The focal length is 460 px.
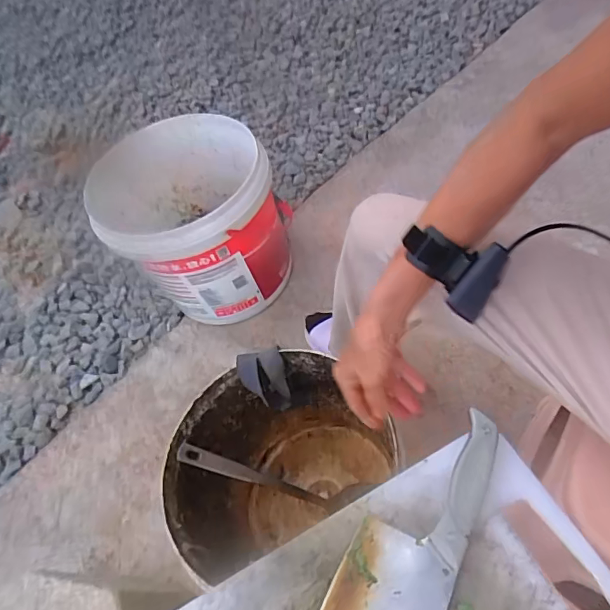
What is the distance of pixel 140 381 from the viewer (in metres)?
0.988

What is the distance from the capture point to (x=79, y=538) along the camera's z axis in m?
0.851

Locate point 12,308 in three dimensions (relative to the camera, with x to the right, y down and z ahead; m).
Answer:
(-0.666, 0.003, 1.153)

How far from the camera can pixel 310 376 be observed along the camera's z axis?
0.682 meters

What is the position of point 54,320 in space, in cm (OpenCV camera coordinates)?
(-55.7, 3.2, 111.9)

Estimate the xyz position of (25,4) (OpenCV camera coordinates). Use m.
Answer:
(-1.148, -1.249, 1.992)

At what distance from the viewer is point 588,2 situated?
1.389m

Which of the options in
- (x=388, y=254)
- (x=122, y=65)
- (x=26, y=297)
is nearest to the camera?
(x=388, y=254)

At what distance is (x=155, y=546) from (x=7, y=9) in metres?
2.244

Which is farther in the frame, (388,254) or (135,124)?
(135,124)

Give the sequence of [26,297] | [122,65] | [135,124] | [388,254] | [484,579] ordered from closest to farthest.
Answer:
1. [484,579]
2. [388,254]
3. [26,297]
4. [135,124]
5. [122,65]

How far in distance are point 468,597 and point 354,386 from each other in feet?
0.638

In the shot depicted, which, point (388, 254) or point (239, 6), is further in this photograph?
point (239, 6)

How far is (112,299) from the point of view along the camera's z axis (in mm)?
1126

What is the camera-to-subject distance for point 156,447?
91.5 cm

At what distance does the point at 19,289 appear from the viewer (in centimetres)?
119.0

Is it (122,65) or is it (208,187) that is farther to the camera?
(122,65)

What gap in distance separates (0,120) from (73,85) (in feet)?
0.841

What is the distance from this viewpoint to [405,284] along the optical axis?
15.93 inches

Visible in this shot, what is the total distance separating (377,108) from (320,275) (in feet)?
2.074

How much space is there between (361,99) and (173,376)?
0.974m

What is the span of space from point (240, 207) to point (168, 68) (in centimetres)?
115.0

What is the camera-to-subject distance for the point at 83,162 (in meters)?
1.372
